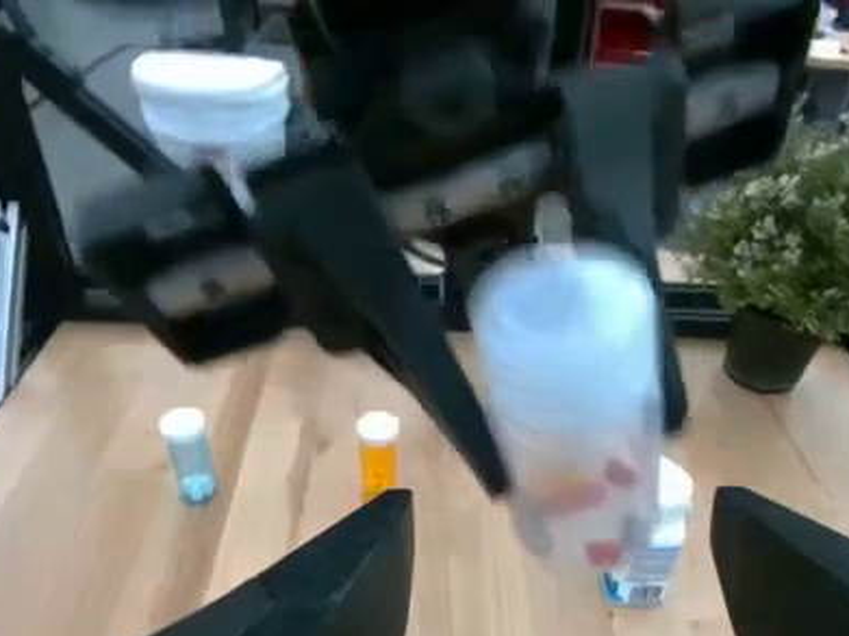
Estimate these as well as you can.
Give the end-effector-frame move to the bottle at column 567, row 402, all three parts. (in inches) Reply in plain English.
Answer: 0.1 in right, 0.6 in up and 0.4 in forward in the hand's frame.
